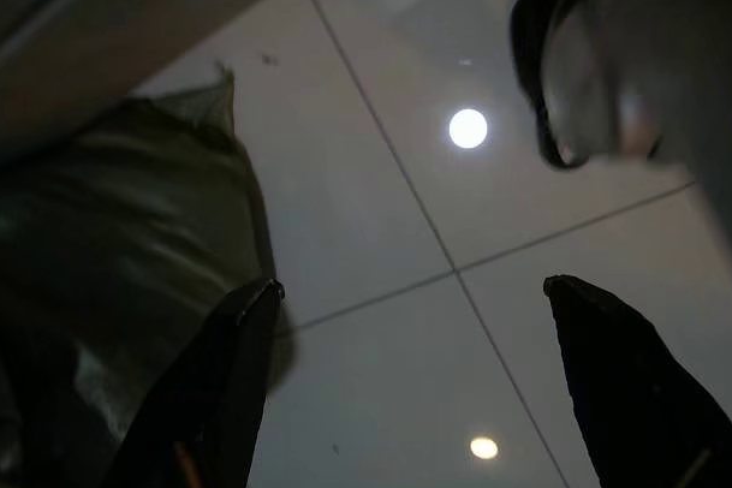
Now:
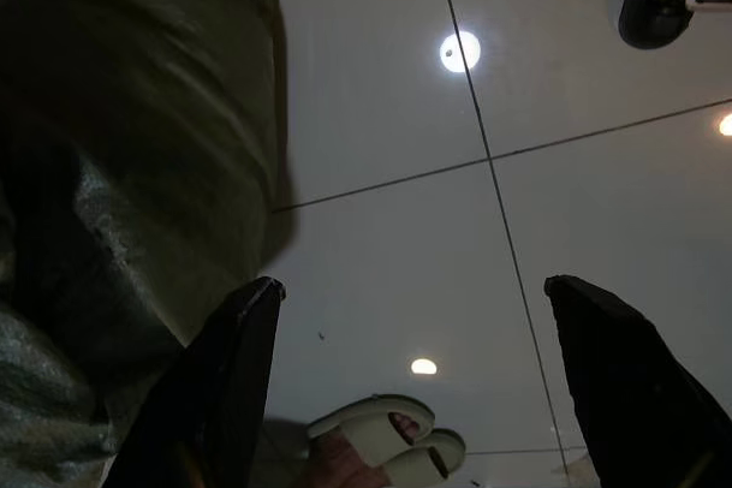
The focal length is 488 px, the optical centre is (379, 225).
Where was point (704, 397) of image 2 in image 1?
on the gripper
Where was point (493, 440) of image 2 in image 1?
out of view
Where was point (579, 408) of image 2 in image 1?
on the gripper
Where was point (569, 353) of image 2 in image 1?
on the gripper
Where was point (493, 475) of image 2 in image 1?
out of view
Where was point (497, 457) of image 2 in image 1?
out of view
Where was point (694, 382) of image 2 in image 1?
on the gripper
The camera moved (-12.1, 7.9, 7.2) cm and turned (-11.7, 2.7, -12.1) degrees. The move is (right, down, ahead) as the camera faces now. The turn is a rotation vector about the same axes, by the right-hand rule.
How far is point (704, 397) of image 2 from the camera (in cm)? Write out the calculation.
In image 1: it moves with the camera, so can't triangulate
Depth by eye ≈ 7.2 cm
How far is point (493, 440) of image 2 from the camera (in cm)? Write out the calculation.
In image 1: out of view, so can't triangulate
Depth by eye ≈ 87.1 cm
